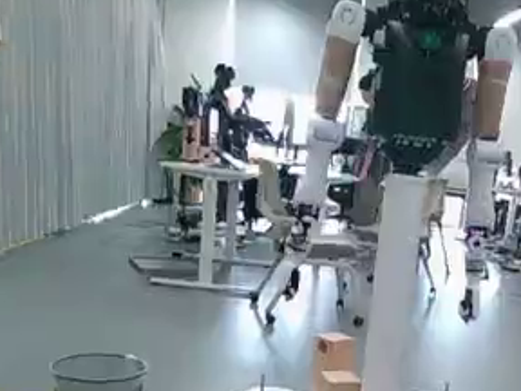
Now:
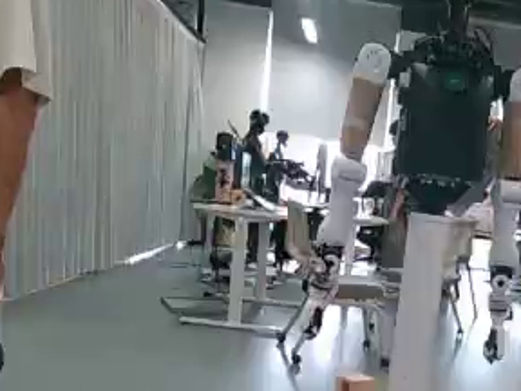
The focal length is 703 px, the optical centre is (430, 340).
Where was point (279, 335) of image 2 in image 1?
[252, 295]
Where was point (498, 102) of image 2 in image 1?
[473, 61]
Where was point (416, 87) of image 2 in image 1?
[392, 46]
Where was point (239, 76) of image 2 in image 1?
[203, 27]
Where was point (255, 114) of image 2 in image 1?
[221, 68]
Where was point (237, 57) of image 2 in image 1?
[200, 6]
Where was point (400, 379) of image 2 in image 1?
[378, 339]
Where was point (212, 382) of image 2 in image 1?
[186, 343]
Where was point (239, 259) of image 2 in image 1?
[209, 219]
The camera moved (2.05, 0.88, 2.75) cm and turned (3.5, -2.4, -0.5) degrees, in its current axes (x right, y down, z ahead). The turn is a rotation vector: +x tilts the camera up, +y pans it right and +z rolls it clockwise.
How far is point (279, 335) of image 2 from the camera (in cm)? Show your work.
In image 1: (252, 295)
Lens distortion: small
With the camera's turn undone = (252, 295) rotated by (-3.5, 2.4, 0.5) degrees = (284, 337)
Shift in x = 284 - 279 = 5 px, too small to triangulate
Depth ≈ 435.1 cm
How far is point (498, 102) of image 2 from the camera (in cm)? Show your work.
In image 1: (473, 61)
Lens distortion: small
With the camera's turn undone = (473, 61) rotated by (-3.5, 2.4, 0.5) degrees = (504, 109)
Shift in y = 109 - 102 = 7 px, too small to triangulate
Depth ≈ 196.7 cm
